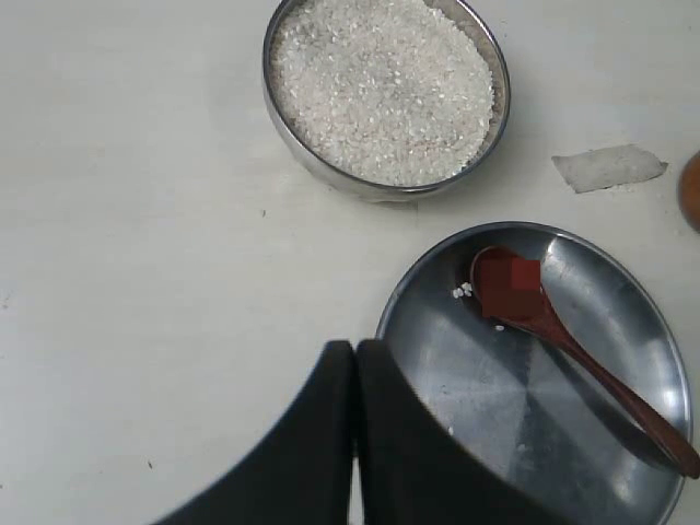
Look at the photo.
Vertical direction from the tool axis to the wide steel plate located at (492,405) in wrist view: down
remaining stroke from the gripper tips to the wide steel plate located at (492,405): 16 centimetres
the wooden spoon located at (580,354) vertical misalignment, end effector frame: down 10 centimetres
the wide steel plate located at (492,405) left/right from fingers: right 8 centimetres
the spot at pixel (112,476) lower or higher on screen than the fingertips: lower
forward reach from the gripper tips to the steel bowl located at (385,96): 20 centimetres
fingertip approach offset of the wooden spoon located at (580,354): 17 centimetres
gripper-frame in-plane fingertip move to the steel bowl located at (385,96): right 2 centimetres; up 4 centimetres
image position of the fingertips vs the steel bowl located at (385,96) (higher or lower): lower
